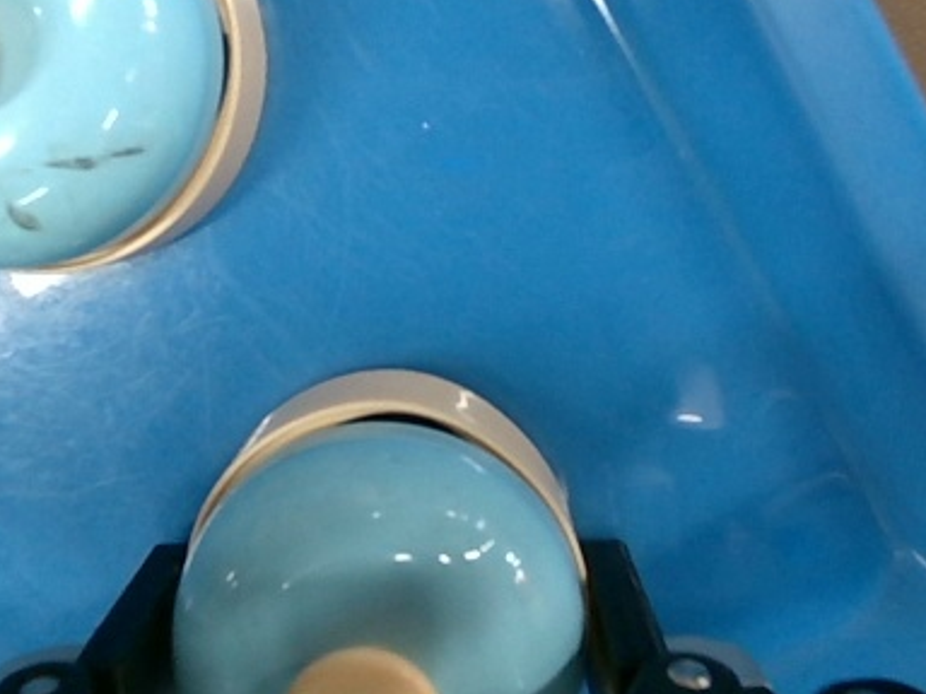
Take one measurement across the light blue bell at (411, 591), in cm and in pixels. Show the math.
Actual size ≈ 5.6 cm
Edge pixels: (177, 591), (587, 591)
Size in the image = 587 − 177 = 410 px
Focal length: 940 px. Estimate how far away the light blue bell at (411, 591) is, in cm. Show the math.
Depth = focal length × actual size / size in the image = 940 × 5.6 / 410 = 12.8 cm
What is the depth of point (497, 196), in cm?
14.7
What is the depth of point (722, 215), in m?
0.14
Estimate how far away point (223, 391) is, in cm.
15.4
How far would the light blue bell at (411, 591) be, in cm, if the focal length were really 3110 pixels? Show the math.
Depth = focal length × actual size / size in the image = 3110 × 5.6 / 410 = 42.5 cm
